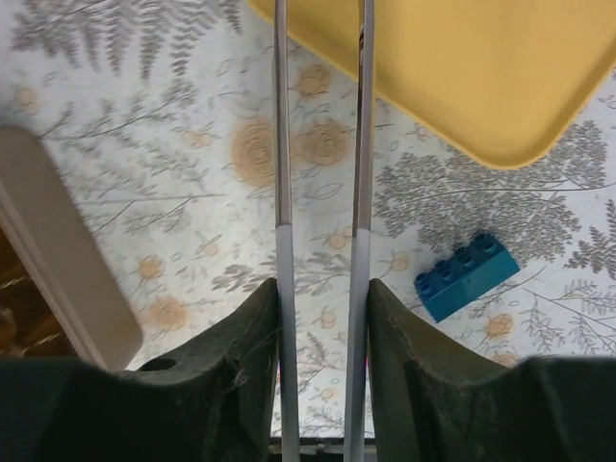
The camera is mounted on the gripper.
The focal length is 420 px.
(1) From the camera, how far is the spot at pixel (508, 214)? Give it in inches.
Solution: 11.0 in.
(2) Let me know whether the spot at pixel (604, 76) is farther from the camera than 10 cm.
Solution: Yes.
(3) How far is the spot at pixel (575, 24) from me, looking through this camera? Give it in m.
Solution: 0.238 m.
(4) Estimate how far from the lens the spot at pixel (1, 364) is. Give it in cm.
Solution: 3.5 cm.
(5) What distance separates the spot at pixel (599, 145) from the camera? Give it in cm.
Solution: 26.2 cm.
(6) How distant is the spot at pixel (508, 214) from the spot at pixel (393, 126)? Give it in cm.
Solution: 10.1 cm.
